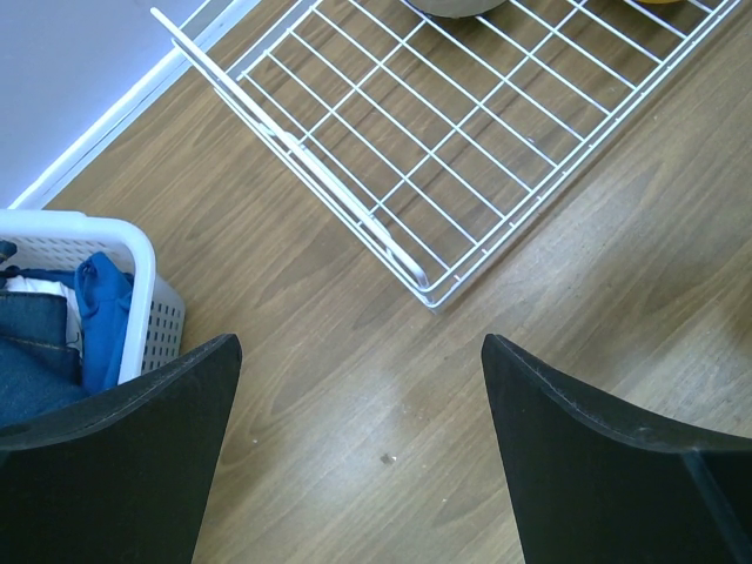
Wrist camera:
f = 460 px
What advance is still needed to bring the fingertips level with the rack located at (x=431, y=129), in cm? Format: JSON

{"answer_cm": 27.4}

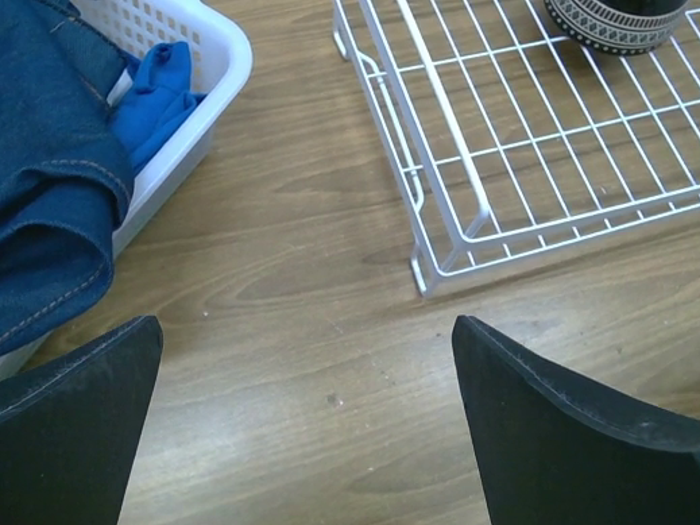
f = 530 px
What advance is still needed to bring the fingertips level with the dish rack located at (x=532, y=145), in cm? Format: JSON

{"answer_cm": 27.9}

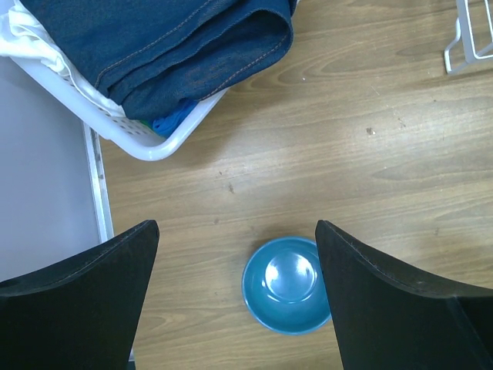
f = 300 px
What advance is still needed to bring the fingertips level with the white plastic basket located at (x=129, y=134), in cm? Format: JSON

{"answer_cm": 16.1}

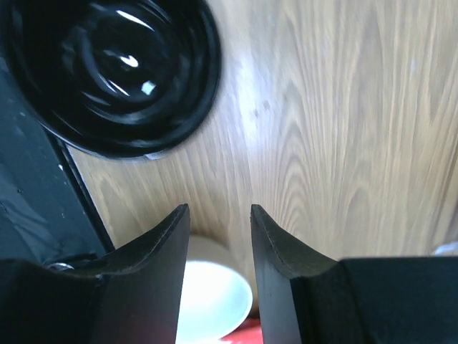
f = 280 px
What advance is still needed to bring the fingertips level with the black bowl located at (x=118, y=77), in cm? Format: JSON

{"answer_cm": 9.5}

